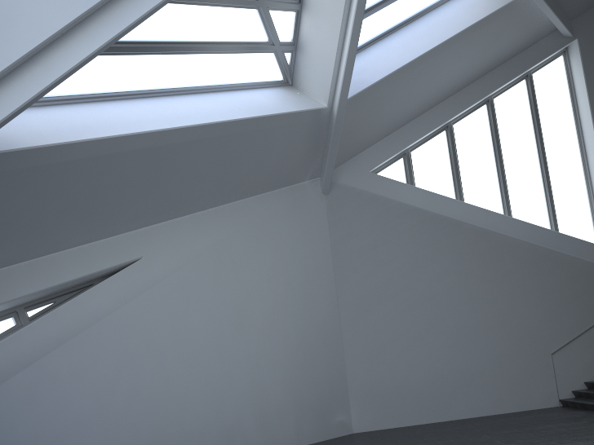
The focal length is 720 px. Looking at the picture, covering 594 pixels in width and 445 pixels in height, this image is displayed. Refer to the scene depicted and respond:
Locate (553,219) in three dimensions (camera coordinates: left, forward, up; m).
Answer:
(-6.74, 19.05, 0.07)

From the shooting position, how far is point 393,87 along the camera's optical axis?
16747 millimetres

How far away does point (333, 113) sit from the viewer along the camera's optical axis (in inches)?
617

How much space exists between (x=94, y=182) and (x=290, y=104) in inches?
206

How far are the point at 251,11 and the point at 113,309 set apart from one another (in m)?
6.03

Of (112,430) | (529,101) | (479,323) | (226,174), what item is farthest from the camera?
(529,101)

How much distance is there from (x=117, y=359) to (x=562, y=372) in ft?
37.5

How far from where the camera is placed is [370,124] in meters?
17.2

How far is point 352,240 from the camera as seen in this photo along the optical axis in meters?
17.2

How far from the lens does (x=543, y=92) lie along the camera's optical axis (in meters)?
20.0

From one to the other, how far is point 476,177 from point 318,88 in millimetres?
5741

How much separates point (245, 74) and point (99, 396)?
6.93 meters

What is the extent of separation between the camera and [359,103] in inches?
643

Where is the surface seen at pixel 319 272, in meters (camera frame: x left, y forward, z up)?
(-0.51, 16.36, -1.14)

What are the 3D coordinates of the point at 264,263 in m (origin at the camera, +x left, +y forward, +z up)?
(0.66, 14.73, -0.84)

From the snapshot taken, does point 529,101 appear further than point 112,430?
Yes

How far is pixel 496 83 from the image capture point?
19.0 meters

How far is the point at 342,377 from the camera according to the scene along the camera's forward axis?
16.2 meters

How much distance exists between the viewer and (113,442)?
35.0 feet

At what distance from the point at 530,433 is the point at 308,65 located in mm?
8440

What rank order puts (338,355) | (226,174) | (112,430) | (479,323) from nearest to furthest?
(112,430) → (226,174) → (338,355) → (479,323)

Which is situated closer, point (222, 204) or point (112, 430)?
point (112, 430)

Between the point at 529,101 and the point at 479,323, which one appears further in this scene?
the point at 529,101
